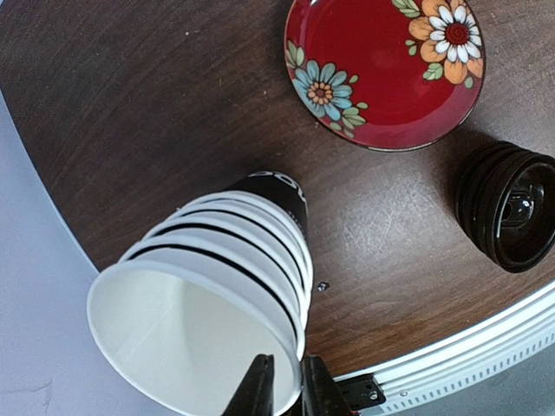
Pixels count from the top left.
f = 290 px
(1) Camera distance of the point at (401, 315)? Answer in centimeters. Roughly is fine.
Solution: The depth is 29 cm.
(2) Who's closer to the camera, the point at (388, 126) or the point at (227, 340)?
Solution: Pretty sure it's the point at (227, 340).
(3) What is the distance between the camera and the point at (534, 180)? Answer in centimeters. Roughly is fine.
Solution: 16 cm or so.
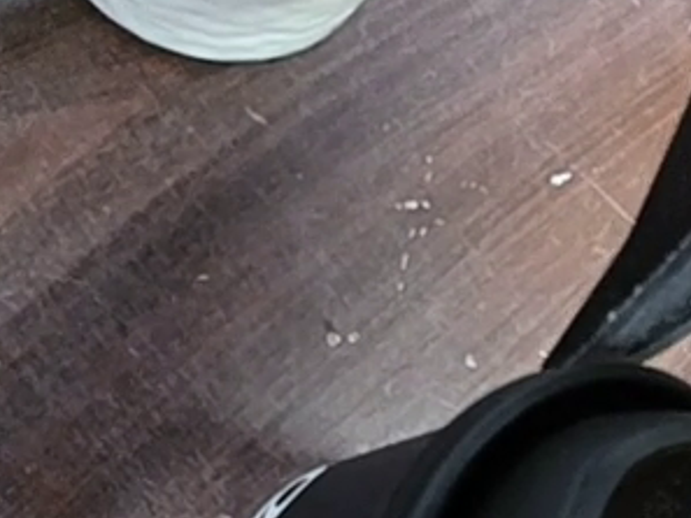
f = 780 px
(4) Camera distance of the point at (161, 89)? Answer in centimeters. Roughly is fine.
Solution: The depth is 21 cm.
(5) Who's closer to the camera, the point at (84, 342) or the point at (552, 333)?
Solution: Pretty sure it's the point at (84, 342).
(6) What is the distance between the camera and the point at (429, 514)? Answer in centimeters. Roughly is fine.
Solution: 9 cm or so.
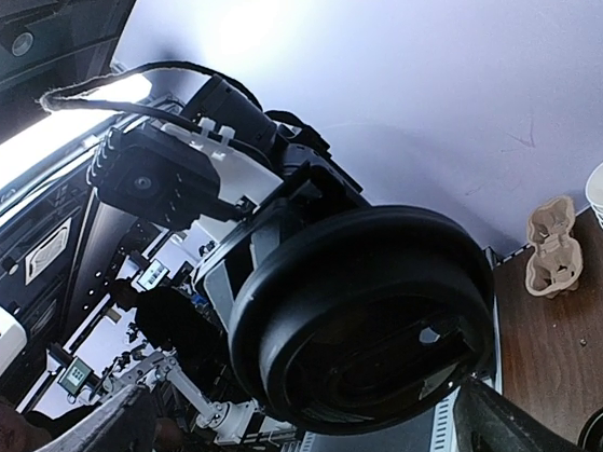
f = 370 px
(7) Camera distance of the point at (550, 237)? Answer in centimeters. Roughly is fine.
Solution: The depth is 53 cm.
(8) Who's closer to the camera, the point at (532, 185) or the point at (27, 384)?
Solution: Pretty sure it's the point at (532, 185).
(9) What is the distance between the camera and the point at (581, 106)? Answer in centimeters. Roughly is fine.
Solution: 49 cm or so.
